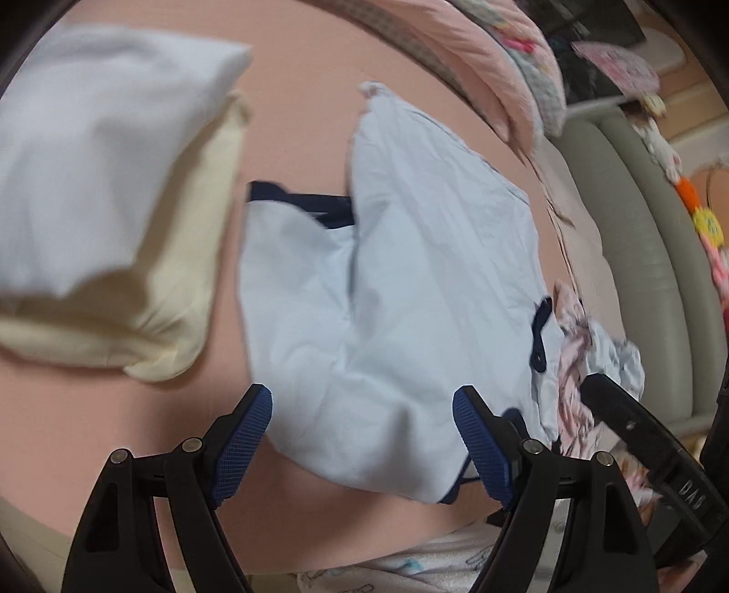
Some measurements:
(1) How far is point <521, 419> from where the picture was taken? [mm] Just the number.
Solution: 216
(2) What is the depth value of point <411, 231>? [mm] Just the number.
Solution: 189
(3) How much distance lies between point <563, 114> and point <519, 127>, point to point? [mm] Just the number.
Solution: 206
(4) Which is at less depth: point <519, 127> or point <186, 449>?
Solution: point <186, 449>
(5) Tell me: point <563, 114> or point <500, 227>, which is nearer the camera?
Solution: point <500, 227>
(6) How much is the distance from point <521, 419> to point <411, 231>? [mm] Just the number.
Solution: 195
